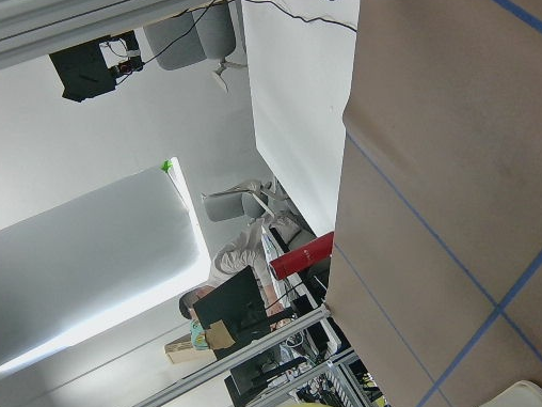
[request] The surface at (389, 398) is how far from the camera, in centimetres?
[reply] 137.1 cm
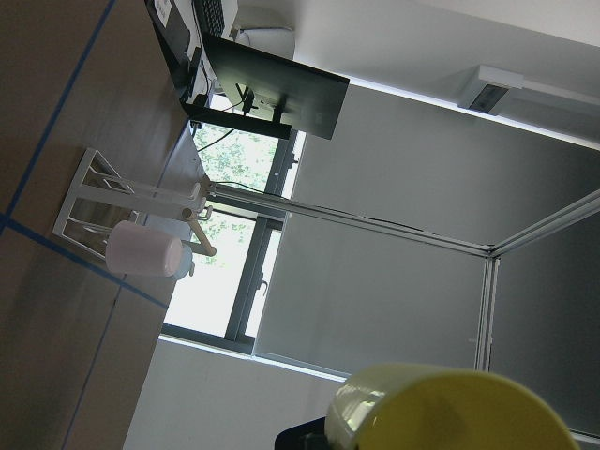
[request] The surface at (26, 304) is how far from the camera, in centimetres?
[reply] 56.9 cm
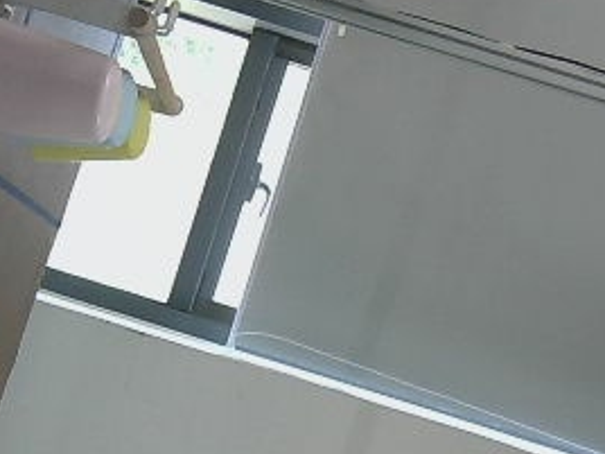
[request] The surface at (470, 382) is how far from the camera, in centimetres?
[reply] 253.2 cm
